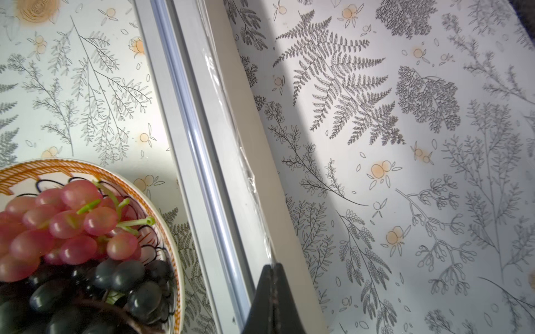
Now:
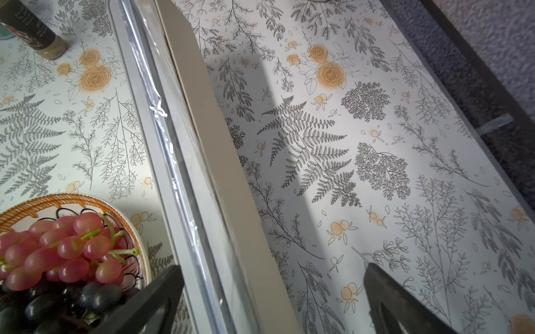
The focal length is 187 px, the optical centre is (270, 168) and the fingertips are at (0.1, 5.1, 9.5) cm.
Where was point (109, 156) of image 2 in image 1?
[86, 112]
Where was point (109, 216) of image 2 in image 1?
[107, 184]
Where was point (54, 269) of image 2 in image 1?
[52, 251]
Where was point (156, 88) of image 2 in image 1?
out of view
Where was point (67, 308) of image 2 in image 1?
[82, 291]
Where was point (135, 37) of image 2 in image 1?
out of view
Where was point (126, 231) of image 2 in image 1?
[132, 199]
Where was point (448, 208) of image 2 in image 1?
[502, 135]
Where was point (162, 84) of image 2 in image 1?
out of view
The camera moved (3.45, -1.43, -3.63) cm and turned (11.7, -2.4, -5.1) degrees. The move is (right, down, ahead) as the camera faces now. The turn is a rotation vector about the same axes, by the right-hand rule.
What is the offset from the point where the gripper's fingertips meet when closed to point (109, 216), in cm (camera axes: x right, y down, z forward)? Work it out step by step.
Match in image 1: (107, 184)
Lens distortion: small
Corrected for the turn = (107, 184) rotated by (-11.7, 2.4, 5.1) degrees = (113, 208)
Disparity in y = 208 - 216 = -8 px, too small to triangulate
Estimated depth ≈ 17.7 cm
Right of the camera ≈ -15.3 cm
Down from the camera ≈ 4.3 cm
From the fingertips = (right, down, depth) - fingertips = (-15.3, 4.3, 17.7) - (0.1, 5.1, 9.5) = (-15.4, -0.8, 8.2) cm
If I closed now, would that point be between the fingertips? no
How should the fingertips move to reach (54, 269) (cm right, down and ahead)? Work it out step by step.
Match in image 1: (52, 251)
Lens distortion: small, but non-square pixels can throw off triangulation
Estimated depth ≈ 15.3 cm
Right of the camera ≈ -17.7 cm
Down from the camera ≈ 7.7 cm
From the fingertips = (right, down, depth) - fingertips = (-17.7, 7.7, 15.3) - (0.1, 5.1, 9.5) = (-17.8, 2.6, 5.8) cm
If I closed now, would that point be between the fingertips? no
